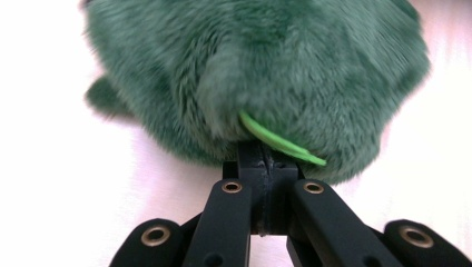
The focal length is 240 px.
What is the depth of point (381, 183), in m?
0.140
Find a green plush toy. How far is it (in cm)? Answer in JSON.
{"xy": [292, 73], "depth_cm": 9.9}
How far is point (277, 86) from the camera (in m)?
0.099
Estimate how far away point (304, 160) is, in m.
0.087
